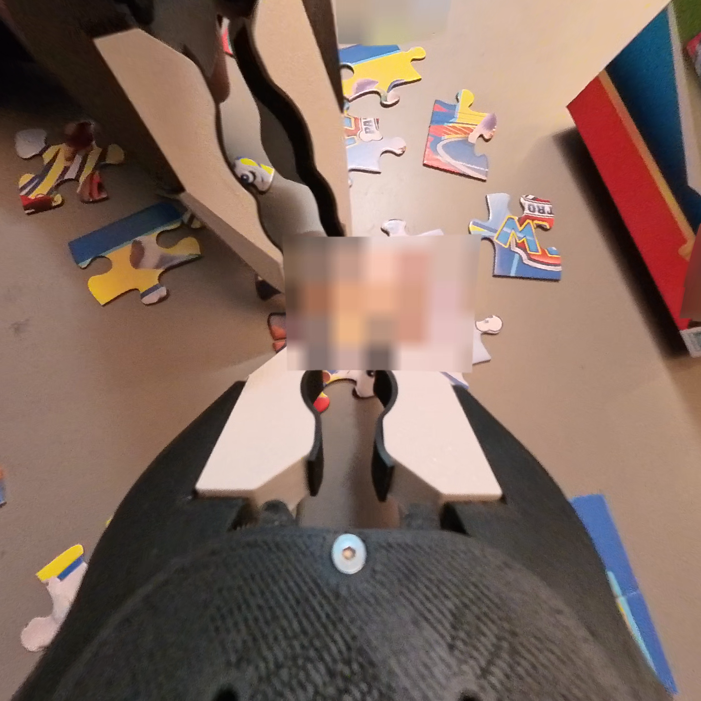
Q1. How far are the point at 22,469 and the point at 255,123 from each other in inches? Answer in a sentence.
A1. In the real scene, the point at 22,469 and the point at 255,123 are separated by 9.2 in, point to point.

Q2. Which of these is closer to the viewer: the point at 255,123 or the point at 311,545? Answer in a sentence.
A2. When the point at 255,123 and the point at 311,545 are compared by distance to the camera, the closer is the point at 311,545.

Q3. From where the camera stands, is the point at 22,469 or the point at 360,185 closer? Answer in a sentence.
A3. In the depth comparison of the point at 22,469 and the point at 360,185, the closer one is the point at 22,469.

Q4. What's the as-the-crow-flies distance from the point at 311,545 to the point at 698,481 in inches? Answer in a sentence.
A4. The estimated distance from the point at 698,481 to the point at 311,545 is 9.1 in.

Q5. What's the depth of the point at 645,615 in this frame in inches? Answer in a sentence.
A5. The z-distance from the camera to the point at 645,615 is 5.7 in.

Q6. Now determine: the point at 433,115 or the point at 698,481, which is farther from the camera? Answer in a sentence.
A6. Comparing how far the point at 433,115 and the point at 698,481 are from the camera, the farther is the point at 433,115.

